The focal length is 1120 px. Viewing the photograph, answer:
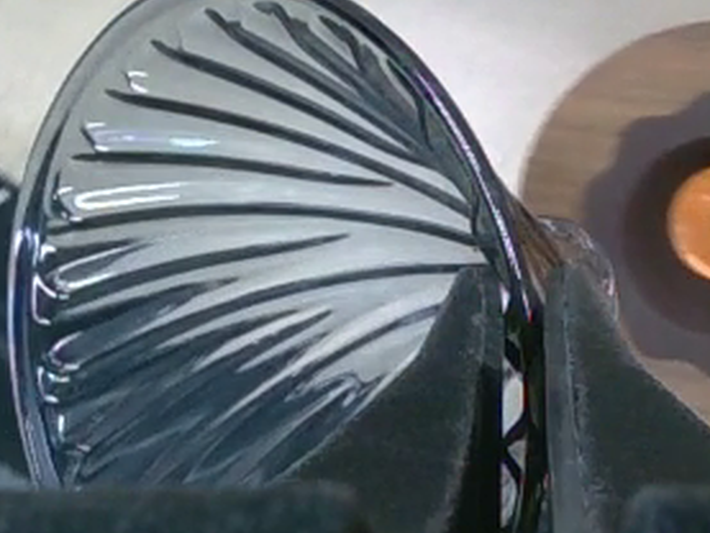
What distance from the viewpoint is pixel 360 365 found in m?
0.199

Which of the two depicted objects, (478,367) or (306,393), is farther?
(306,393)

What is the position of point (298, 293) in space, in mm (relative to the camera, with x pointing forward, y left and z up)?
(199, 9, -4)

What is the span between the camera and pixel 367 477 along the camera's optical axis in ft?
0.271

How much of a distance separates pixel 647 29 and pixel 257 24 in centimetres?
25.1

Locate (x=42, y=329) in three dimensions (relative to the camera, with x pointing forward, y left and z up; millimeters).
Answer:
(200, 52, -10)

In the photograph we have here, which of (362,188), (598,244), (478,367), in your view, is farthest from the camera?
(598,244)

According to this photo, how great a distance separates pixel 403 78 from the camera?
150 mm

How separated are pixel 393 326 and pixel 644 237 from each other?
0.094 metres

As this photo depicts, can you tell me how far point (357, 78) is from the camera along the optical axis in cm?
16.2

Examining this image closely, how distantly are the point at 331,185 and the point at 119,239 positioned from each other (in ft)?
0.124

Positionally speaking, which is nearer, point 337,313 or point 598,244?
point 337,313

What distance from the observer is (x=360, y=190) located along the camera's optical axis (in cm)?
18.6

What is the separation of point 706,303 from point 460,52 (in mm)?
183

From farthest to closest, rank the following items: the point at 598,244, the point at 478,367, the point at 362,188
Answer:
the point at 598,244 → the point at 362,188 → the point at 478,367

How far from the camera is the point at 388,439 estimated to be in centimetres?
9.0

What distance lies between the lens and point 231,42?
0.176 m

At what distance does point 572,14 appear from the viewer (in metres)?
0.395

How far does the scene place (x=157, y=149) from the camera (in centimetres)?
19.0

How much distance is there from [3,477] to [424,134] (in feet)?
1.352

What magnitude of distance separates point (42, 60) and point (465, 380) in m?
0.425

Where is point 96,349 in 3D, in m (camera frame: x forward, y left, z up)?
(0.201, 0.043, -0.014)

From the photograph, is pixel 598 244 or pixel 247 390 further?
pixel 598 244
